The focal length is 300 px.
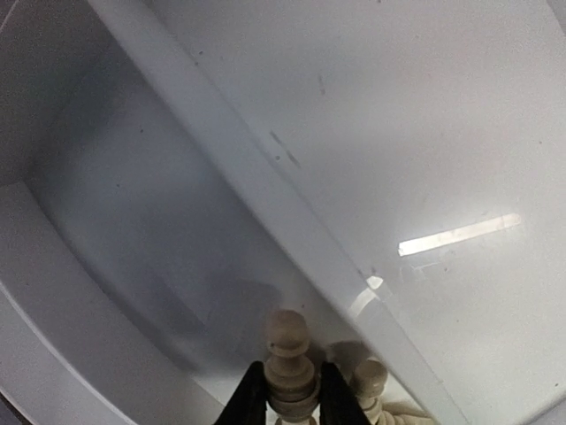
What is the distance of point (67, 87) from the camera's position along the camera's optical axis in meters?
0.066

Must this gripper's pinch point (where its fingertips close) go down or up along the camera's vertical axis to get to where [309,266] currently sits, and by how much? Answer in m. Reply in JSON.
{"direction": "up", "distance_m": 0.041}

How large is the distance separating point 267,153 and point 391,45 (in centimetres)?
4.2

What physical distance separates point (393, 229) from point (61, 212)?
10.9cm

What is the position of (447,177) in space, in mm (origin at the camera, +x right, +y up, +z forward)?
(41, 12, 71)

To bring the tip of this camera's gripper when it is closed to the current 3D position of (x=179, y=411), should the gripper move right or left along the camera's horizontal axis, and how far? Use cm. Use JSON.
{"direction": "left", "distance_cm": 4.2}

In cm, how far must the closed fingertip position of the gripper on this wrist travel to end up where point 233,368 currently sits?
2.3

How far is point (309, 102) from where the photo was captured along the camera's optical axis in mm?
68

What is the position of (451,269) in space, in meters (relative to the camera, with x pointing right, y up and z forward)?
(0.048, -0.014, 0.079)

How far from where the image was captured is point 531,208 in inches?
2.77

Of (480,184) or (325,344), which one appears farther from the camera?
(325,344)

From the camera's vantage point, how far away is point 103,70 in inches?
2.66

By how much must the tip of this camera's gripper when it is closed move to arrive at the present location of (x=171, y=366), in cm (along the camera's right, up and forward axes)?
(-4.8, -0.3, 0.7)

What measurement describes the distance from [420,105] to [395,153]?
1.4cm

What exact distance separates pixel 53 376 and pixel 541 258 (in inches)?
8.76

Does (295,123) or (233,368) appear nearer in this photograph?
(295,123)

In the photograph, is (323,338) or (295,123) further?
(323,338)

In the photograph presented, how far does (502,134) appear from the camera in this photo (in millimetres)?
65

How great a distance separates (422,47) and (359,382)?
0.319 feet

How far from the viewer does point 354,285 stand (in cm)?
8.3

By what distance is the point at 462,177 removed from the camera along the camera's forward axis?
2.76 inches

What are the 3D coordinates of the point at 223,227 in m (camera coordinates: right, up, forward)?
(-0.019, -0.002, 0.081)

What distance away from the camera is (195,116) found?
71 millimetres

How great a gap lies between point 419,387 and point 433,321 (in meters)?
0.033

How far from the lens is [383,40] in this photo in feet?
0.200
